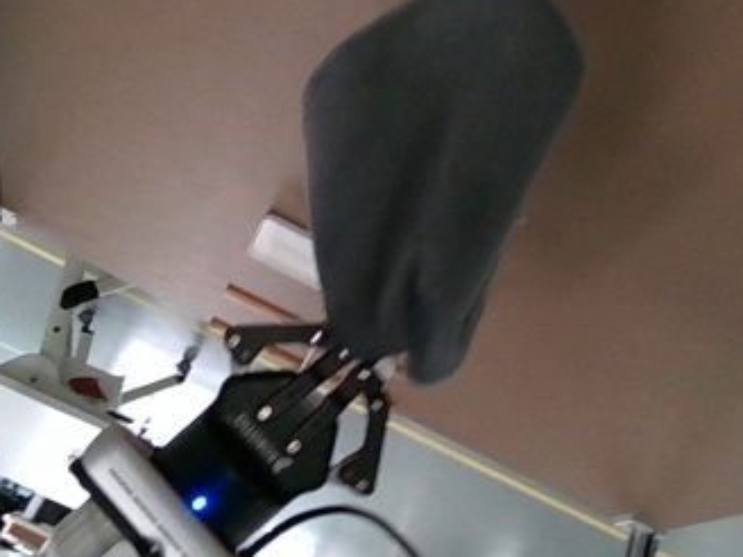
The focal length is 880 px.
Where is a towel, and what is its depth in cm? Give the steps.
Position in the image: (440, 157)
Edge pixels: (305, 106), (523, 199)
Size in the image = √((523 - 305)² + (199 - 106)²) = 237 px
Physical size ≈ 15.9 cm
Distance from the camera = focal length × physical size / size in the image = 880 × 15.9 / 237 = 59.0 cm
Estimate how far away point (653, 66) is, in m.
0.661
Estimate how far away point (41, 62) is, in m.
0.953
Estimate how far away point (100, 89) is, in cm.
96.0
